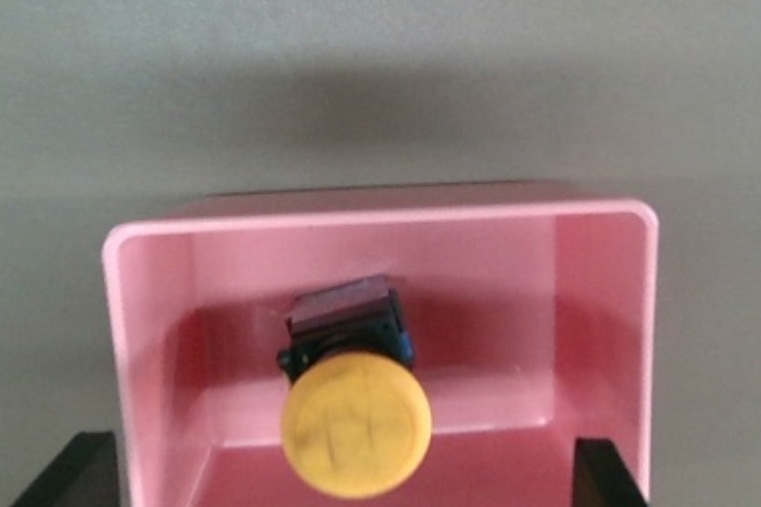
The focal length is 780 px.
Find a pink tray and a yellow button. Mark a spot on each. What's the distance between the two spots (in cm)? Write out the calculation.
Pink tray: pixel (525, 281), depth ≈ 28.1 cm
Yellow button: pixel (355, 413), depth ≈ 19.4 cm
Offset across the image ≈ 6.0 cm
Depth offset = 28.1 − 19.4 = 8.7 cm
Distance = √(offset across the image² + depth offset²) = √(6.0² + 8.7²) = 10.6 cm
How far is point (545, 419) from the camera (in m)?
0.291
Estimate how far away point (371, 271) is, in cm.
27.5
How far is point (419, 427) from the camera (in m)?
0.196
